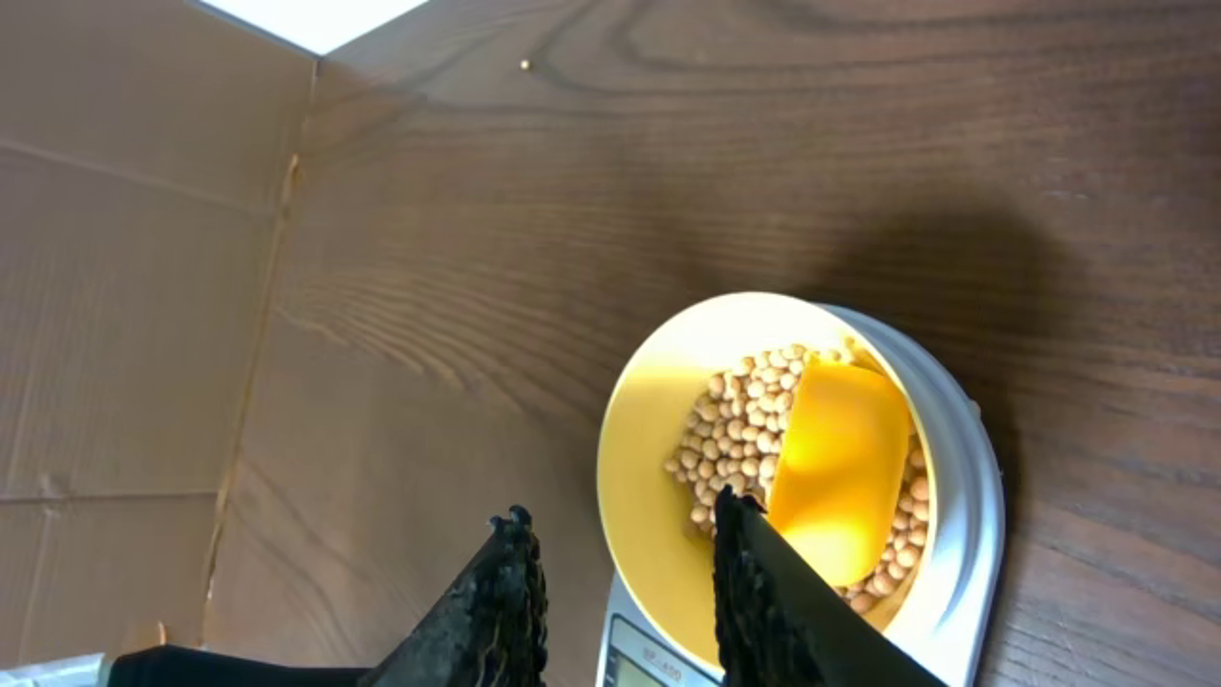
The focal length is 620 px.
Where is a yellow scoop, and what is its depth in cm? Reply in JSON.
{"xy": [832, 499], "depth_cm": 18.0}
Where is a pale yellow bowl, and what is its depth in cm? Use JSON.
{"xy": [739, 325], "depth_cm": 21.4}
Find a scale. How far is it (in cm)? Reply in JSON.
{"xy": [935, 630], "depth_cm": 19.9}
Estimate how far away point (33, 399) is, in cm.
68.0
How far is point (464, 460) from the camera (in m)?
0.446
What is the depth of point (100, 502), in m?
0.735
